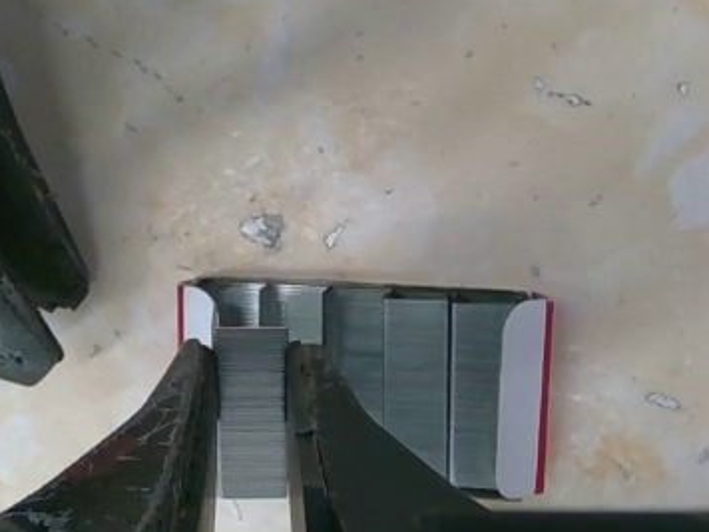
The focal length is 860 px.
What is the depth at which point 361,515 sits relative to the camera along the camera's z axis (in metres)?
0.076

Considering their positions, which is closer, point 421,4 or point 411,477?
point 411,477

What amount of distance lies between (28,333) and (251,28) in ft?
0.243

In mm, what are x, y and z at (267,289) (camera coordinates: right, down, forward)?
(-17, 5, 169)

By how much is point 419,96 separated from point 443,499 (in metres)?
0.104

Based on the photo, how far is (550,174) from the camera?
0.554 ft

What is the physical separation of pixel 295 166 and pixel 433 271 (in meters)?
0.035

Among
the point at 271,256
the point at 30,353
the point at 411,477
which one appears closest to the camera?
the point at 411,477

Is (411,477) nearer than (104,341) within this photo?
Yes

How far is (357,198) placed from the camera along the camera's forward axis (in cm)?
17.4

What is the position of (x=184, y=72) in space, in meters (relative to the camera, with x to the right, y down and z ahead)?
(-0.036, -0.040, 0.175)

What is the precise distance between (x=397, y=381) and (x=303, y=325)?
0.021 meters

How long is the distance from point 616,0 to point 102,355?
0.416ft

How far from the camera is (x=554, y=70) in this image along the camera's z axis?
0.166 meters

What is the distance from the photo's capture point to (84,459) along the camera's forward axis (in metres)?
0.091

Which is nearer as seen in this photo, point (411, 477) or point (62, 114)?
point (411, 477)

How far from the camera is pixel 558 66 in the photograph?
16.6cm

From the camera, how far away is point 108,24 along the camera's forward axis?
176 mm

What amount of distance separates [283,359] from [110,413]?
0.062m

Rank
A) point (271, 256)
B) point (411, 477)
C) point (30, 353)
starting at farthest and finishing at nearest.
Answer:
point (271, 256) > point (30, 353) > point (411, 477)

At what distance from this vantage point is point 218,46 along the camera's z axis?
174 millimetres

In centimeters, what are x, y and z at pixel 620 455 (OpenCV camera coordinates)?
(5.2, 3.7, 17.4)

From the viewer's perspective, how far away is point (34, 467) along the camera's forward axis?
191 millimetres
